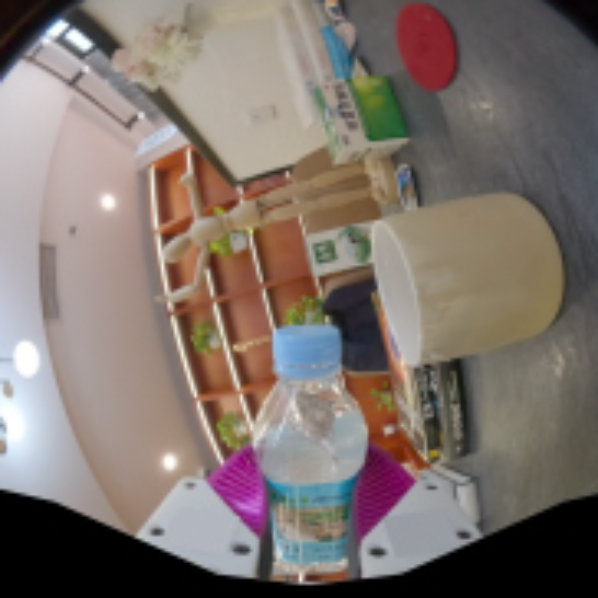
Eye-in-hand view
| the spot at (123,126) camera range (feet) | 6.9 |
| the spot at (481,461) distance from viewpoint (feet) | 0.7 |
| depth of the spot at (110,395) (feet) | 5.3 |
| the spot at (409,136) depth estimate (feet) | 0.8 |
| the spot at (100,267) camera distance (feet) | 6.0 |
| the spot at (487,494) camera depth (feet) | 0.6 |
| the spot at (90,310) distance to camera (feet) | 5.4 |
